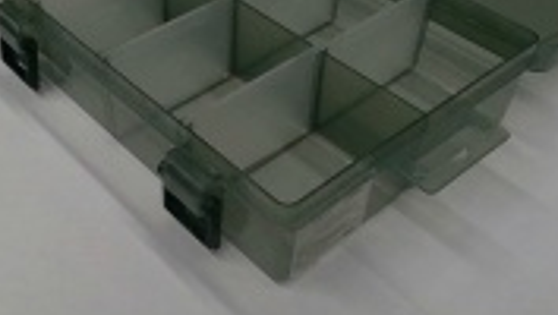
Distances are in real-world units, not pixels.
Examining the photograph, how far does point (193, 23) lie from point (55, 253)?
0.341ft

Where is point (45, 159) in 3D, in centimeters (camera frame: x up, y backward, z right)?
(0.0, -26.7, -9.4)

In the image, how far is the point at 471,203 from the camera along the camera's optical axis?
0.263 meters

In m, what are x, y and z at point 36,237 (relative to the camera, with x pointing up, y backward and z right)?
(-0.029, -0.239, -0.088)

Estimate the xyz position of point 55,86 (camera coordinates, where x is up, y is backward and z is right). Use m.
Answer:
(0.032, -0.298, -0.100)

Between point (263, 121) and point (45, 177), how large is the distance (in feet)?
0.287

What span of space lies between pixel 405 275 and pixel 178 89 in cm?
11.8

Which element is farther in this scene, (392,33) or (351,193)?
(392,33)

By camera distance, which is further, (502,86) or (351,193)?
(502,86)

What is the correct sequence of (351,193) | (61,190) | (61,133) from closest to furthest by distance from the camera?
(351,193)
(61,190)
(61,133)

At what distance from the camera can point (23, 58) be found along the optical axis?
0.926ft

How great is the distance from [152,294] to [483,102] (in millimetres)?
133

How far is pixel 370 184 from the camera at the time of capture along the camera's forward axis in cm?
22.7

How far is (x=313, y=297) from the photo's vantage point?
228 mm

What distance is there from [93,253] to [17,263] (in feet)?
0.088

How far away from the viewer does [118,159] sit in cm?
26.9

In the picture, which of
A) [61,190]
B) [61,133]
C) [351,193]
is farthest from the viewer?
[61,133]

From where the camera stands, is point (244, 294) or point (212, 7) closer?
point (244, 294)

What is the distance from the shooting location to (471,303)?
0.230 m

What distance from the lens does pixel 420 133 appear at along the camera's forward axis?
0.230 m

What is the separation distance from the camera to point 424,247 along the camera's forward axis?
0.246 metres

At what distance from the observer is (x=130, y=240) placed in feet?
0.788

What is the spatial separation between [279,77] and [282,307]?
80 mm
